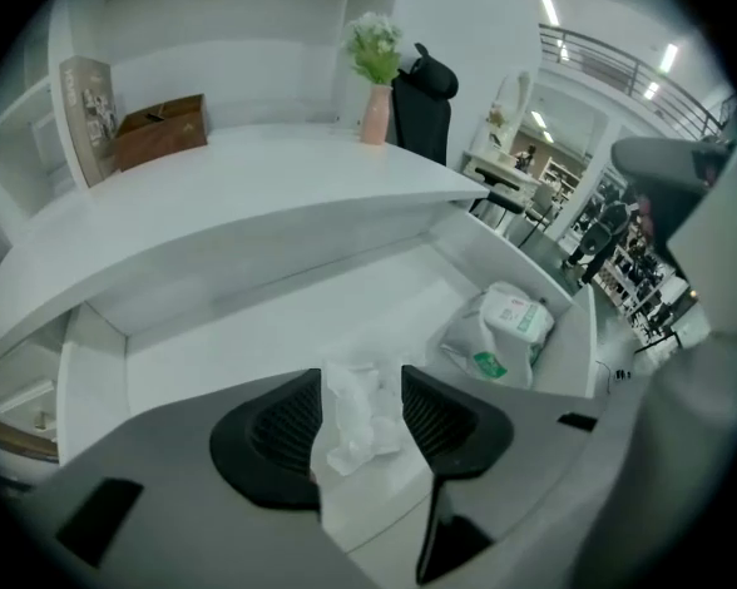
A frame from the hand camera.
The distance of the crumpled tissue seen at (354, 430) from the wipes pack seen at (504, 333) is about 16.8 cm.
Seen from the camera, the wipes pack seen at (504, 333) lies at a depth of 17.0 cm.
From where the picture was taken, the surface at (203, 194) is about 11.3 cm away.
